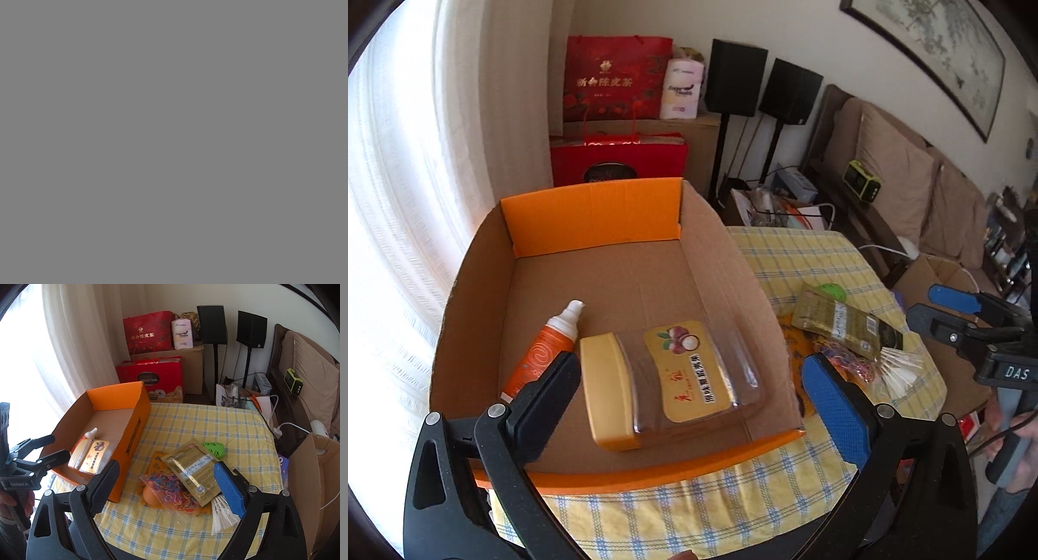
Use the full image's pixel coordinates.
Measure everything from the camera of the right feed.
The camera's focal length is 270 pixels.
Looking at the fruit label at 667,375, how wide is it? -> 45 millimeters.
how far away is the fruit label at 667,375 from the camera in this shot -> 176 millimeters.
